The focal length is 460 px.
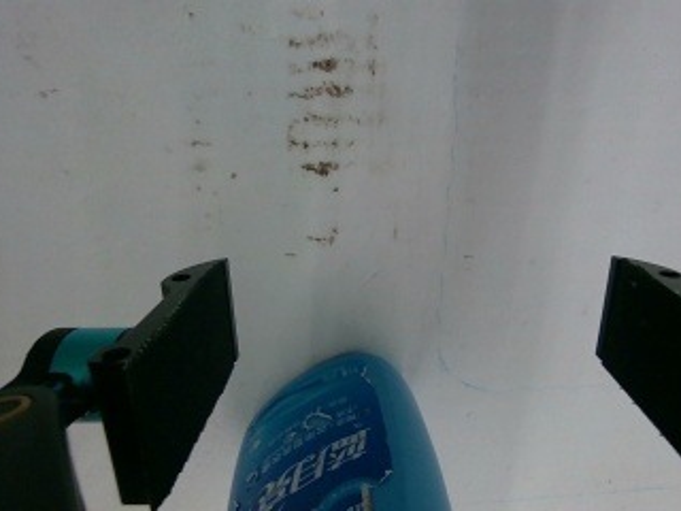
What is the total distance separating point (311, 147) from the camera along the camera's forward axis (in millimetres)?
214

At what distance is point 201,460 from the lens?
0.25m

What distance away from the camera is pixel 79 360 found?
7.5 centimetres

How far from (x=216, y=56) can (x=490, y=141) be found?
0.13 meters

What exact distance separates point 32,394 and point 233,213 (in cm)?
15.9

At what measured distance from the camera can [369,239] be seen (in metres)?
0.23

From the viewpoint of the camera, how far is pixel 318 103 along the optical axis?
20.9 centimetres

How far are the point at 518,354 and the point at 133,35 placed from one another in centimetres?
23.8

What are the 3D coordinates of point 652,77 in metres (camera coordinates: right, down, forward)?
(0.153, -0.087, 0.216)

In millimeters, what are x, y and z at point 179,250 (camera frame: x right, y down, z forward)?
(-74, -2, 220)

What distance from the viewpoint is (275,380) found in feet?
0.78

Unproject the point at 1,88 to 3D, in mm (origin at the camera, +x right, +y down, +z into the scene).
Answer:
(-141, -70, 201)

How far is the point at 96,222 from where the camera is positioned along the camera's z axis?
0.21 metres

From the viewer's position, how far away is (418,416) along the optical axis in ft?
0.64

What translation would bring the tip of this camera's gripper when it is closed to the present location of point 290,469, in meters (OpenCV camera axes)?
(-0.033, 0.071, 0.057)

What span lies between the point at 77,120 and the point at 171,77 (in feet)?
0.14

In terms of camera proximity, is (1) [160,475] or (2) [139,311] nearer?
(1) [160,475]

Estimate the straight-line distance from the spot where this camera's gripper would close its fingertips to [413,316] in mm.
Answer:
128

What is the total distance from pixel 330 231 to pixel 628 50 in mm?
167

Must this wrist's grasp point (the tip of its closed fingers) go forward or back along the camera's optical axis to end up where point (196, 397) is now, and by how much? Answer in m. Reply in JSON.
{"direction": "back", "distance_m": 0.025}

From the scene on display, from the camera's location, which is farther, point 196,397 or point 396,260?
point 396,260

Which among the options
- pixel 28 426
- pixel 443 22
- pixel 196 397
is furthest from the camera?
pixel 443 22

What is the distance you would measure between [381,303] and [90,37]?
174 mm

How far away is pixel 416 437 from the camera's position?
6.91 inches

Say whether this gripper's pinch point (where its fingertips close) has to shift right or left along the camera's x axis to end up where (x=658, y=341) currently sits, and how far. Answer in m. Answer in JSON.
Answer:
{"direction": "right", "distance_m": 0.043}

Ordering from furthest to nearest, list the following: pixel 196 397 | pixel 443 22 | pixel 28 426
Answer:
pixel 443 22 > pixel 196 397 > pixel 28 426
